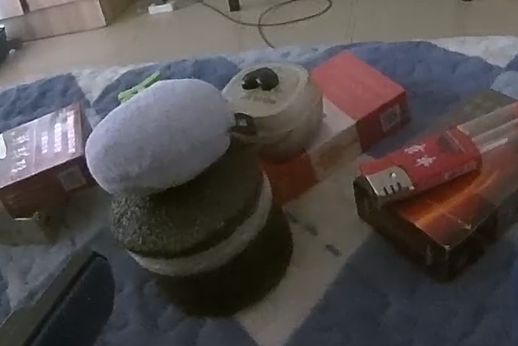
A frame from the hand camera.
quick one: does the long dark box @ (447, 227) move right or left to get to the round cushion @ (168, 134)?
left

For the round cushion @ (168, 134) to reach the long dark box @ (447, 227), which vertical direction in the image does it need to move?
down

